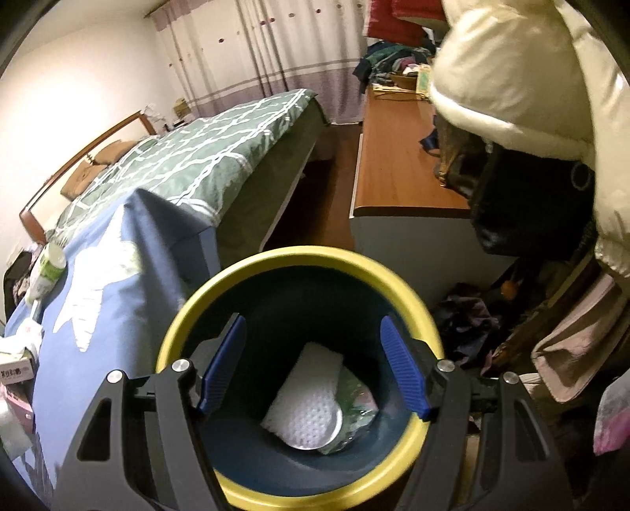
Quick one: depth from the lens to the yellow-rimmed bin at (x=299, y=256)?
23.5 centimetres
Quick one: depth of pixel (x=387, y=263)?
56.2 centimetres
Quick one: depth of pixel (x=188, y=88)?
231.8 centimetres
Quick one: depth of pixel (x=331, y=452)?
26.7 centimetres
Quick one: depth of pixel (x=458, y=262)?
50.0 centimetres
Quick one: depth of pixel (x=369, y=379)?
30.8 centimetres
